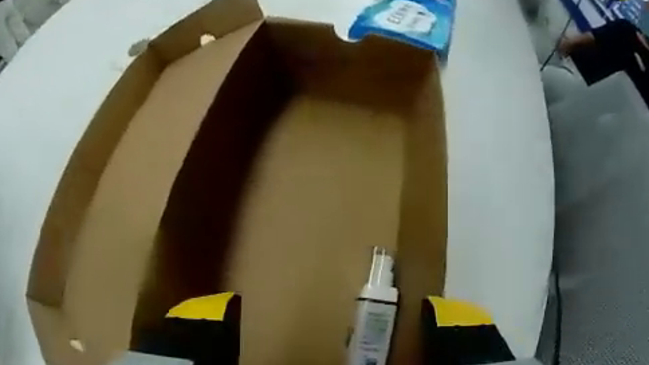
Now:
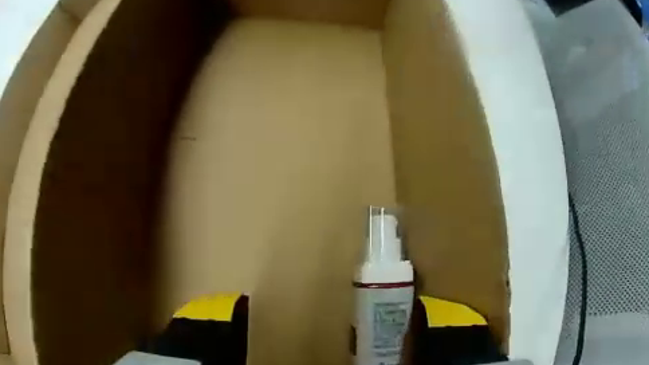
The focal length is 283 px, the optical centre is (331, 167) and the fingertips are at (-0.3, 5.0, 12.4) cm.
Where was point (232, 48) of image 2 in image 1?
[294, 118]
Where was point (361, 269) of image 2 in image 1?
[362, 288]
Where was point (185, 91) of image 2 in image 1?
[257, 148]
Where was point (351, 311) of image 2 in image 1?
[352, 317]
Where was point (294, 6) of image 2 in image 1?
[343, 88]
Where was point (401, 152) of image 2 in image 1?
[405, 213]
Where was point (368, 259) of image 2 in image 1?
[368, 282]
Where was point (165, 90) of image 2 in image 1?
[244, 146]
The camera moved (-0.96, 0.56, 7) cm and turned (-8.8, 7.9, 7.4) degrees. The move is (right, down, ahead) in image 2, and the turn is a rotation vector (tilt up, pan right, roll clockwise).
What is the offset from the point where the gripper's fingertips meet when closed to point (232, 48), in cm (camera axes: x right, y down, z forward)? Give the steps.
Same point in image 1: (294, 118)
Lens distortion: too large to triangulate
Depth by eye ≈ 18.4 cm
Right of the camera ≈ -7.2 cm
Down from the camera ≈ -8.7 cm
Offset = (right, down, depth) - fingertips = (-7.2, -8.7, 18.4) - (-0.3, 5.0, 12.4) = (-6.9, -13.7, 6.0) cm
Between the fingers? no
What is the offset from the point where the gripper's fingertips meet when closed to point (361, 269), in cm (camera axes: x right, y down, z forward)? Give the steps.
Same point in image 1: (362, 288)
Lens distortion: too large to triangulate
Depth by eye ≈ 12.8 cm
Right of the camera ≈ 1.4 cm
Down from the camera ≈ 4.9 cm
Offset = (right, down, depth) - fingertips = (1.4, 4.9, 12.8) - (-0.3, 5.0, 12.4) = (1.7, -0.1, 0.4) cm
Between the fingers? yes
